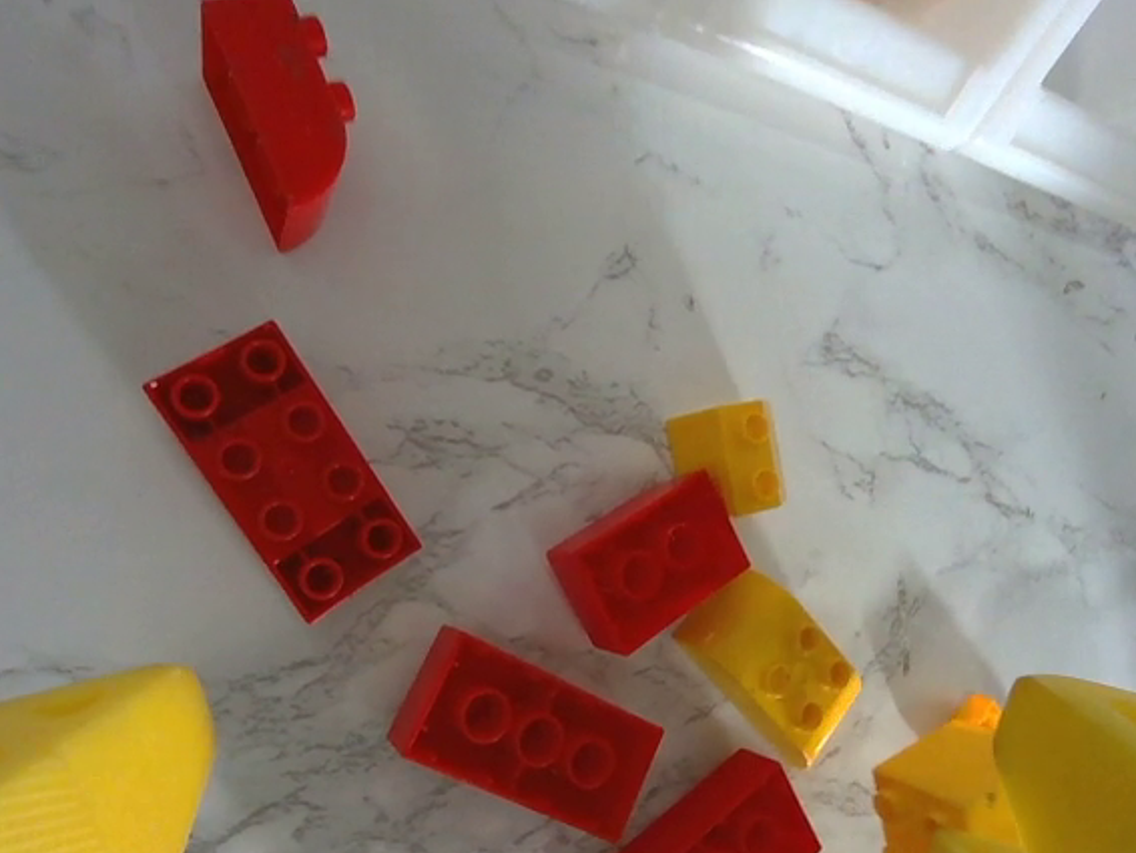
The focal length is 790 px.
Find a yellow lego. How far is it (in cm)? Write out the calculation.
Location: (751, 635)
Edge pixels: (735, 702), (820, 626)
Apparent span = sqrt((820 - 735)^2 + (702 - 626)^2) = 114 px
Real span ≈ 3.5 cm
Distance from the camera = focal length * real span / apparent span = 790 * 3.5 / 114 = 24.3 cm
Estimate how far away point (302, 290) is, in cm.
20.1
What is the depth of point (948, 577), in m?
0.295
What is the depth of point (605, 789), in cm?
20.4
